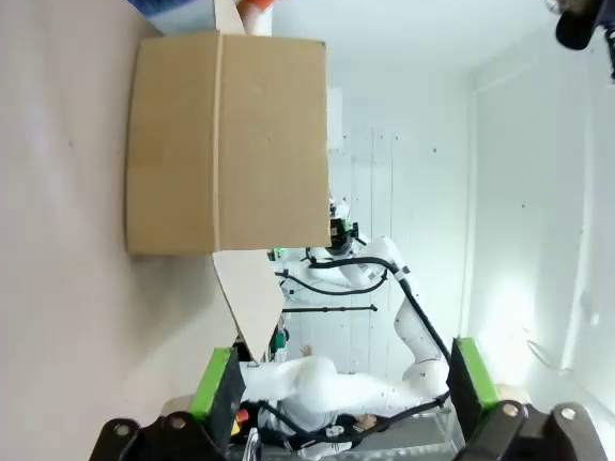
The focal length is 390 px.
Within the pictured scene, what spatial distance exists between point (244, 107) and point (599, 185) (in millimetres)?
1967

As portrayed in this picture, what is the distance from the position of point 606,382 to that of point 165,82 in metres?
2.21

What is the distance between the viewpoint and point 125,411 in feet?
1.17

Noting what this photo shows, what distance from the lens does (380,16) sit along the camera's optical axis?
2.13m

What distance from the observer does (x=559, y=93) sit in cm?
186.2

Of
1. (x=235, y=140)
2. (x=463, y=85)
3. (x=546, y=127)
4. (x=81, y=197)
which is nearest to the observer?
(x=81, y=197)

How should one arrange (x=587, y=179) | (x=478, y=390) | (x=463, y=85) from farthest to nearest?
(x=463, y=85)
(x=587, y=179)
(x=478, y=390)

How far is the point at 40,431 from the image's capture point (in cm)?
21.7

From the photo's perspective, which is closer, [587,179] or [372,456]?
[587,179]

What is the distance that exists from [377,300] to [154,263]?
119.05 inches

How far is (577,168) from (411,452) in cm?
279.8

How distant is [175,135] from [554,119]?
2333 millimetres

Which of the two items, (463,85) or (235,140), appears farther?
(463,85)

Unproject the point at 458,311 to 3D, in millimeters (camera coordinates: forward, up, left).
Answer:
(3378, -758, -1401)

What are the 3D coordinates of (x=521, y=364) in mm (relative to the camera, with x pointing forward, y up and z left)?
(2343, -946, -1506)

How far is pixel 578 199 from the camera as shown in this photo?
1794 millimetres

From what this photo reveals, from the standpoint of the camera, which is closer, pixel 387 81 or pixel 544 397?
pixel 544 397

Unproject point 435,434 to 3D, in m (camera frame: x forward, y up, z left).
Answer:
(3.215, -1.952, -1.215)

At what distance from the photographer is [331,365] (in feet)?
3.40

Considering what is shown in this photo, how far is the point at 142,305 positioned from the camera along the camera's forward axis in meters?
0.43

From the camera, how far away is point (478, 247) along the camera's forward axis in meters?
3.10

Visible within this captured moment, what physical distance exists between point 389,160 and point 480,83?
1.04 metres

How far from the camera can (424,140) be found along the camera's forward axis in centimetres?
315.4
